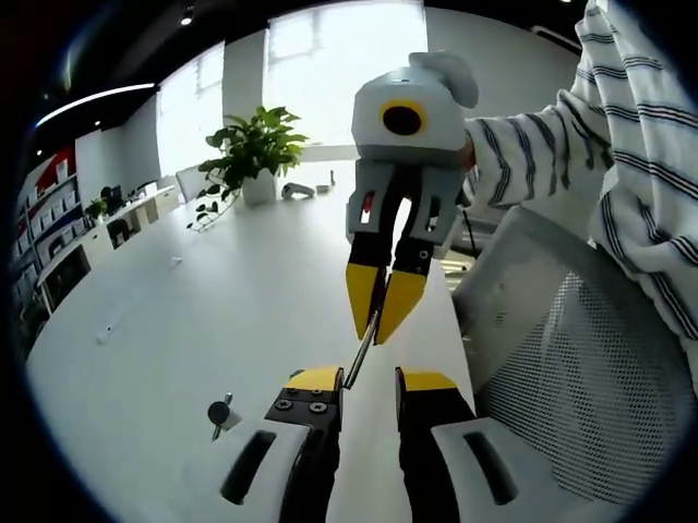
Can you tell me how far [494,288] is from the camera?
261 millimetres

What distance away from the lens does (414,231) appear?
0.141m

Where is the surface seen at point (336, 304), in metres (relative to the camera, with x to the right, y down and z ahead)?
(-0.039, 0.051, 0.307)

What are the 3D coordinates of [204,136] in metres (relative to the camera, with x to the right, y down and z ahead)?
(-2.240, -1.807, 2.236)

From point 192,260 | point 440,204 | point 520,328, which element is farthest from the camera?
point 192,260

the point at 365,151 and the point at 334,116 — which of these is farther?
the point at 334,116

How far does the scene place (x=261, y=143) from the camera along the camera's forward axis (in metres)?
0.636

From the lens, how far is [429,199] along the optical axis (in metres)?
0.144

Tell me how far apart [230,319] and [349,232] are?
23.5cm

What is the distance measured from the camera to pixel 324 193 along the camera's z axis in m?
0.823

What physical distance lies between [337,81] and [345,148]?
2.542 ft

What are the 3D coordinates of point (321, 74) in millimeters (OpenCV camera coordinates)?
(-460, -1991, 1739)

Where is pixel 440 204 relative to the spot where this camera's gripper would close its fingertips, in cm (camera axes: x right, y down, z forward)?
(4.6, -10.0, 2.8)

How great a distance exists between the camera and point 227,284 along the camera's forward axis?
342 millimetres

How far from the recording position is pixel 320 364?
0.225 metres

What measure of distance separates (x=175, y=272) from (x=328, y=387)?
48.9cm

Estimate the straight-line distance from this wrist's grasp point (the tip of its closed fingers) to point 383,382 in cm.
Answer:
10.9

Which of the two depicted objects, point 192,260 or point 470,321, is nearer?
point 470,321

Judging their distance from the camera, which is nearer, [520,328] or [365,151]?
[365,151]

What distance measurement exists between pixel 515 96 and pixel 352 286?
2656 millimetres

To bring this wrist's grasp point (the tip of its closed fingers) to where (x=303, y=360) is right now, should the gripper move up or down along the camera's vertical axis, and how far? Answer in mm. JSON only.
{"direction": "down", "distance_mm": 43}

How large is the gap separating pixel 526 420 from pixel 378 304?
192 millimetres

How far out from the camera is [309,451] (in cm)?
4.7

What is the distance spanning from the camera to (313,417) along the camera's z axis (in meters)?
0.065

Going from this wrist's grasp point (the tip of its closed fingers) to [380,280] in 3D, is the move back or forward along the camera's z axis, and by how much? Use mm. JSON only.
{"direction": "forward", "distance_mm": 24}

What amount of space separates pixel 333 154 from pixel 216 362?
234.4cm

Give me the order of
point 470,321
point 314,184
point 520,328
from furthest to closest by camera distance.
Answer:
point 314,184
point 470,321
point 520,328
